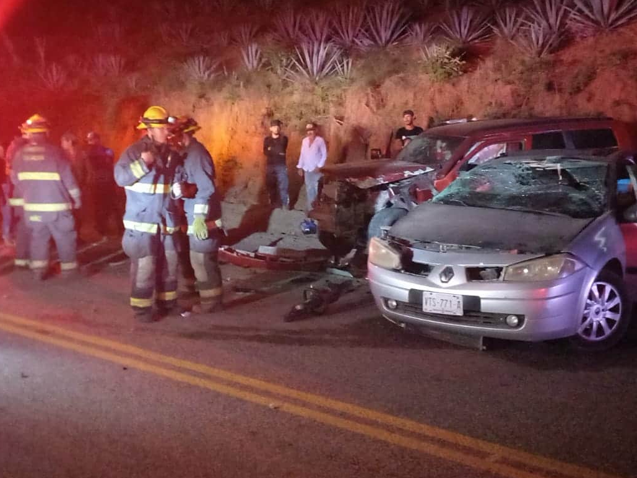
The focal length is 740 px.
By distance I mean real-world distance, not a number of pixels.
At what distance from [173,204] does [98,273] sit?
2.69 meters

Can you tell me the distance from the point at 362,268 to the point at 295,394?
385 cm

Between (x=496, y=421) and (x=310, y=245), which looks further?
(x=310, y=245)

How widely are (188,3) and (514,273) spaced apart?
2396 centimetres

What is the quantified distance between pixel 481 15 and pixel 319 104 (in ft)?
12.4

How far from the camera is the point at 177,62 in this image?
67.4 feet

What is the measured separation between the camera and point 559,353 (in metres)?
5.91

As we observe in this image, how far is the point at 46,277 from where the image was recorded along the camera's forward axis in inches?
345

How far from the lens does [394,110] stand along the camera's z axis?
49.5ft

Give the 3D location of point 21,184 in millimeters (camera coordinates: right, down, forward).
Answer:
(-3413, -629, 8312)

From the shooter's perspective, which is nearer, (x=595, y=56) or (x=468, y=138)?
(x=468, y=138)

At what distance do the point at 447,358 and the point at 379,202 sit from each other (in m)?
3.48

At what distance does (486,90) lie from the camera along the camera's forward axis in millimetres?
14139

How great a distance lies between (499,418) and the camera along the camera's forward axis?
4631 millimetres

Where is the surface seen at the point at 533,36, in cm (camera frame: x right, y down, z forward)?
(394, -372, 1394)

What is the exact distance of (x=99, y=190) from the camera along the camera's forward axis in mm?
11749

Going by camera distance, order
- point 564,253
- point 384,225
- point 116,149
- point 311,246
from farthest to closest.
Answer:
1. point 116,149
2. point 311,246
3. point 384,225
4. point 564,253

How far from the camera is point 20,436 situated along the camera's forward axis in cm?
426

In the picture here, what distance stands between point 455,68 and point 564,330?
9.95 m

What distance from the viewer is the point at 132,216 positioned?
21.6ft

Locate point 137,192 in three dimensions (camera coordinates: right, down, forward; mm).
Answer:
(-1623, -413, 6551)

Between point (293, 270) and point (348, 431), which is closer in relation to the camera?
point (348, 431)

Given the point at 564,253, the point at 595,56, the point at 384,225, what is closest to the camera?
the point at 564,253
